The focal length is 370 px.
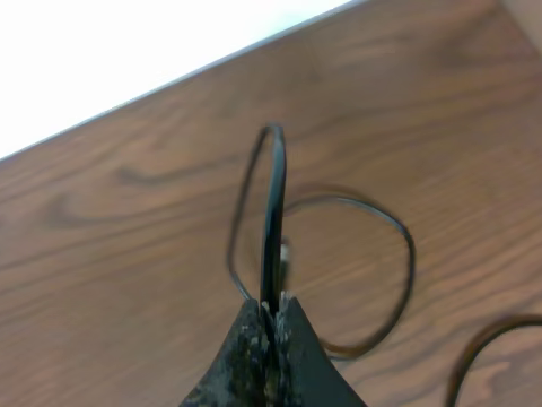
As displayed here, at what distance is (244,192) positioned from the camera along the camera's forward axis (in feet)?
1.07

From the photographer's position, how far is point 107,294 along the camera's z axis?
12.42 inches

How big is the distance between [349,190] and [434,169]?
74 mm

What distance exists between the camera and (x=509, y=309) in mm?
282

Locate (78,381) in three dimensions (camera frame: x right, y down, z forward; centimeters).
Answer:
(-16.0, 14.8, 29.9)

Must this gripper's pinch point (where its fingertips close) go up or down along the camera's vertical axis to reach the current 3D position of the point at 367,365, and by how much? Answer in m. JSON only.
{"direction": "down", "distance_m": 0.090}

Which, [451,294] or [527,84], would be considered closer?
[451,294]

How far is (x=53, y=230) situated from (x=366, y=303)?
11.30 inches

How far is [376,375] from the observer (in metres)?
0.28

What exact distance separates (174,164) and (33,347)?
20.1cm

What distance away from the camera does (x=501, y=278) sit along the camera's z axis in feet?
0.94

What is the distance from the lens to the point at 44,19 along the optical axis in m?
0.25

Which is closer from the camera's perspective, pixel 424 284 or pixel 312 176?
pixel 424 284

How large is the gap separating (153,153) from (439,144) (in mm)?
259

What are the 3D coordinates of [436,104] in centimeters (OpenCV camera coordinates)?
(14.8, -8.8, 32.9)

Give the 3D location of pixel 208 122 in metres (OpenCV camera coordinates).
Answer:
(-0.060, -0.077, 0.347)

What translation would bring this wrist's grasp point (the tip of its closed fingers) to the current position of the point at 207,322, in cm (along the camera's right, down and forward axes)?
(-5.0, 6.4, 20.6)

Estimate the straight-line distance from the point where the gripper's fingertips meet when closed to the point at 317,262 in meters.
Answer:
0.21

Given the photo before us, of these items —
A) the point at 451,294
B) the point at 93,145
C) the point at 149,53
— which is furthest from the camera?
the point at 93,145

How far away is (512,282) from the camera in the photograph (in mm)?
286

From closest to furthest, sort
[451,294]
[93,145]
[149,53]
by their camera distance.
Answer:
[451,294], [149,53], [93,145]

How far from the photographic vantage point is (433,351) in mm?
280

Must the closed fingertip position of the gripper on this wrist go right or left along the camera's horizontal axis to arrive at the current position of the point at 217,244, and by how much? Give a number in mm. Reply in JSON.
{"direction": "left", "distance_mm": 44}

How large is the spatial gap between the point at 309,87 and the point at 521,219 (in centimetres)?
21.1

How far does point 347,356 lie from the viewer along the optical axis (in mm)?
284

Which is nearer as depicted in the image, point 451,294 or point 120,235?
point 451,294

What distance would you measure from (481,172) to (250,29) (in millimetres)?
240
